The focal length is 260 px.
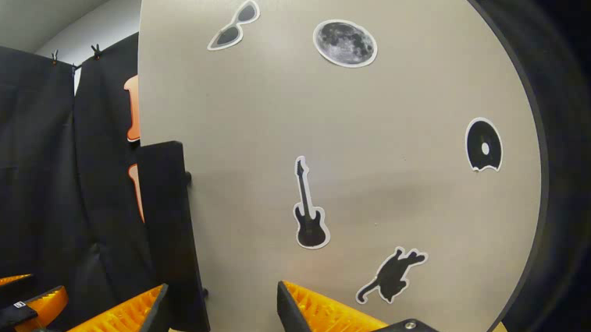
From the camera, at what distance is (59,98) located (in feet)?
1.600

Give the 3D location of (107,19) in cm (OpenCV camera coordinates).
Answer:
(-114.7, -118.0, 105.2)

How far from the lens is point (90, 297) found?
0.574 meters

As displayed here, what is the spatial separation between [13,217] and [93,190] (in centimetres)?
44.0

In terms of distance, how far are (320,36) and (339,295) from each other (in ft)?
0.578

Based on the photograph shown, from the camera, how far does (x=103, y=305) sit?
586mm

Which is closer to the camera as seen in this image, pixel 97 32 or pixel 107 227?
pixel 107 227

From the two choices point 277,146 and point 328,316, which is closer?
point 328,316

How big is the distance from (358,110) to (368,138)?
1.8 cm

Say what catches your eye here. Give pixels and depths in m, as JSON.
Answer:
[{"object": "handle", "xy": [170, 229], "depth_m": 0.113}]

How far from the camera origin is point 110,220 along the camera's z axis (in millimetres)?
559

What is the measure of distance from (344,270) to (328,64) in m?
0.133

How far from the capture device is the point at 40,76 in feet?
1.482

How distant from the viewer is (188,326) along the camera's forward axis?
108 mm

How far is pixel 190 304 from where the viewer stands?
0.110 meters

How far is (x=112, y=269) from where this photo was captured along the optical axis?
577 millimetres

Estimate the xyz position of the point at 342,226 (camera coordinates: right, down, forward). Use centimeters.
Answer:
(2.7, 3.7, 13.3)

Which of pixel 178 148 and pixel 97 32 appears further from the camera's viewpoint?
pixel 97 32
